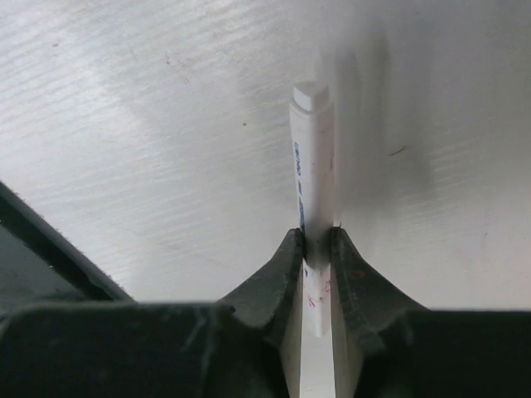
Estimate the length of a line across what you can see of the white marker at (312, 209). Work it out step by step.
Physical size ≈ 1.2 cm
Endpoints: (299, 209), (334, 209)
Size in pixels = 334 - 299 = 35 px
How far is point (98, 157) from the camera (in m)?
0.154
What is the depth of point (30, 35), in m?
0.124
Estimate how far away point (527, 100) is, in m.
0.126
